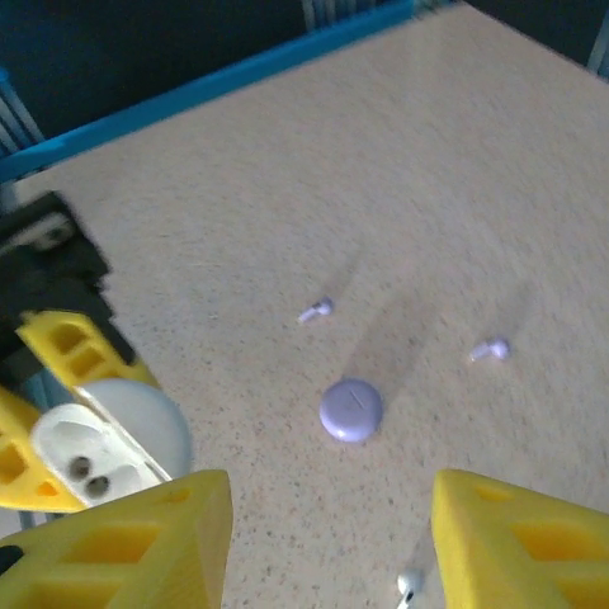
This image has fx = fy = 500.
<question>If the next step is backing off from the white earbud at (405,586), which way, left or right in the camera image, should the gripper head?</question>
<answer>Left</answer>
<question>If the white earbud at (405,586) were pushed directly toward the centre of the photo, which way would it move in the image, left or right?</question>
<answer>Left</answer>
